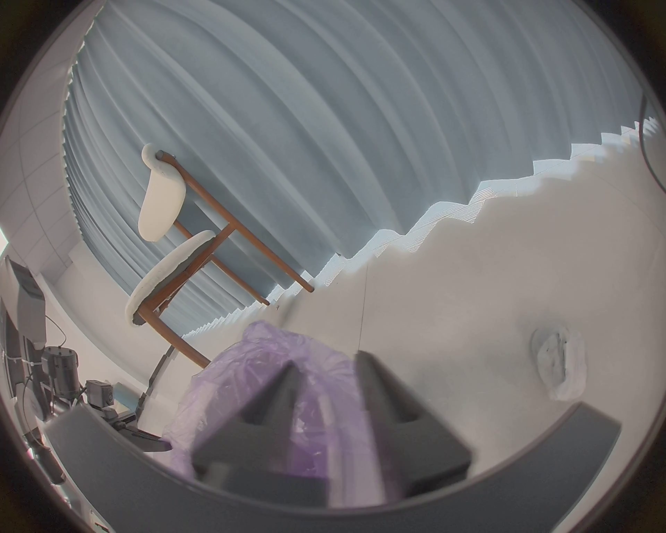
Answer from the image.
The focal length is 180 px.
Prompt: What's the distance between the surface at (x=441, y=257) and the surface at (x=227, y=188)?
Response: 678 mm

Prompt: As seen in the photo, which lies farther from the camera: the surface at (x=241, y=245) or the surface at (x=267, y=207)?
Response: the surface at (x=241, y=245)

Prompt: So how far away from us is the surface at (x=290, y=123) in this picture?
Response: 430 mm

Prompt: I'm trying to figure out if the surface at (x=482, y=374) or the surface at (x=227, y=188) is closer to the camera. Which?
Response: the surface at (x=482, y=374)

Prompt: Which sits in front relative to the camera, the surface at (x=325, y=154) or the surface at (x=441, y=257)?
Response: the surface at (x=441, y=257)

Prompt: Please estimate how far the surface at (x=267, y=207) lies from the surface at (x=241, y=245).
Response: 242 mm

